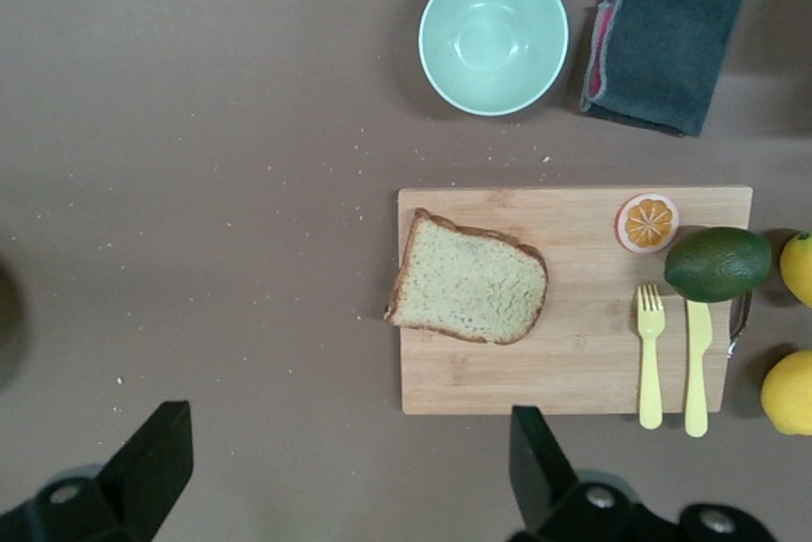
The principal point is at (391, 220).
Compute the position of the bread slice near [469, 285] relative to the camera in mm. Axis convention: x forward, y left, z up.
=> 512, -74, -60
